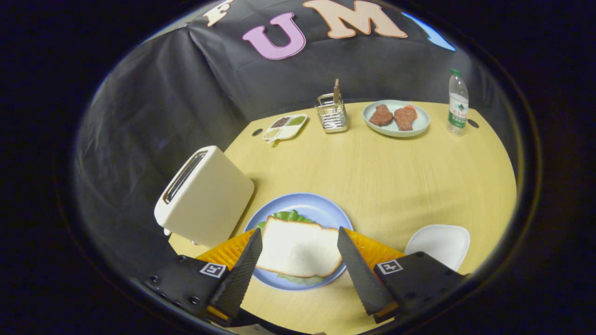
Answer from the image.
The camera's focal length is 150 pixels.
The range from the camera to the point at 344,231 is 13.2 centimeters.
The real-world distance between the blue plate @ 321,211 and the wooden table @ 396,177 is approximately 17.4 centimeters.
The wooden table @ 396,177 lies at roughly 27.1 centimeters from the camera.
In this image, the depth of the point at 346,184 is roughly 31.0 centimeters.
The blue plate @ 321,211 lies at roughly 26.8 centimeters from the camera.
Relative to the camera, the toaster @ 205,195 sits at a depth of 25.7 centimeters.
